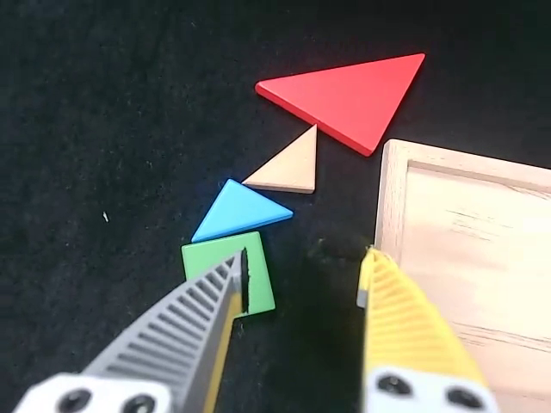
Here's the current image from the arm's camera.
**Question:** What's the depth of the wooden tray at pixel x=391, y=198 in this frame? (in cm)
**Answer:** 18.9 cm

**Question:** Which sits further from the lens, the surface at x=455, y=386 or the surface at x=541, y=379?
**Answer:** the surface at x=541, y=379

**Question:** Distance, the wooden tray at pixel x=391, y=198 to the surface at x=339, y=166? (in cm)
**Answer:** 2.9 cm

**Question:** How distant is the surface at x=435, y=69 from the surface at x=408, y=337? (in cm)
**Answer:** 17.3 cm

